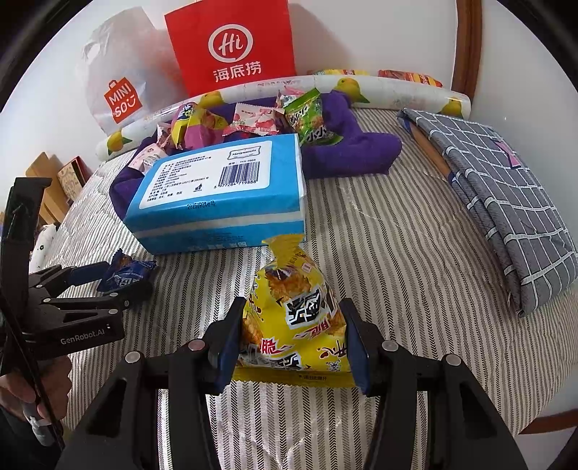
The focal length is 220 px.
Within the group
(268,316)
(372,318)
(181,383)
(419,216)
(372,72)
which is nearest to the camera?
(181,383)

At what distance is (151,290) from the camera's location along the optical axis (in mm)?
165

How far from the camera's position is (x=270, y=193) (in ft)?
0.466

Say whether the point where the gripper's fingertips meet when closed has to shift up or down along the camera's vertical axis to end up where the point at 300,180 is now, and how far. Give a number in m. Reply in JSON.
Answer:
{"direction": "up", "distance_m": 0.081}

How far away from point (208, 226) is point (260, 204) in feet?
0.155

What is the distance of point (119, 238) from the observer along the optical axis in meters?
0.216

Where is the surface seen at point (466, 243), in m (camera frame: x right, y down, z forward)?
(0.170, -0.003, 0.171)

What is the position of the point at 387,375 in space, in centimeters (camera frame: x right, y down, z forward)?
(3.3, 4.6, 6.4)

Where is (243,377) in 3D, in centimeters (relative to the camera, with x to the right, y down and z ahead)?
(-2.6, 6.9, 9.9)

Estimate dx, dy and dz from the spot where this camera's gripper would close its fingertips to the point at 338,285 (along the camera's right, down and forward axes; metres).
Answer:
(0.032, -0.007, 0.031)

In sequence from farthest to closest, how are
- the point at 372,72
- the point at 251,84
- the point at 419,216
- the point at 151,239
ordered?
the point at 372,72, the point at 251,84, the point at 419,216, the point at 151,239

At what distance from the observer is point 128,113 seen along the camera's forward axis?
1.023 feet

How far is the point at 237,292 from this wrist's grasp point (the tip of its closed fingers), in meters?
0.056

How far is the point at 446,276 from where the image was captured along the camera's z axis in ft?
0.502

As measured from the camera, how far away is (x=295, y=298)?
9.1cm

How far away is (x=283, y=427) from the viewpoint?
0.349 ft

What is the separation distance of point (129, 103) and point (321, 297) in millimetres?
519

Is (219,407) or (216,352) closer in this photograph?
(216,352)

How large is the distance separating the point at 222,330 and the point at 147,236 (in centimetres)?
13.4

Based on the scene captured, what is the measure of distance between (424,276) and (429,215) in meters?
0.073

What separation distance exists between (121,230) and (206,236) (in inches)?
6.19

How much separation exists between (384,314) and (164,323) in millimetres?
171

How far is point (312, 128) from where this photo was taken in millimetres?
233

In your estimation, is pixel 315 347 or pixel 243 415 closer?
pixel 315 347

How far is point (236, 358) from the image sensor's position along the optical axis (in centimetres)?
8.8

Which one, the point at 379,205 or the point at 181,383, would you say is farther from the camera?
the point at 379,205

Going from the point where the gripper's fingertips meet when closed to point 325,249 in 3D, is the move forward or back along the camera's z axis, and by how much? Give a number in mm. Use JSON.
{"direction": "forward", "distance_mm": 51}
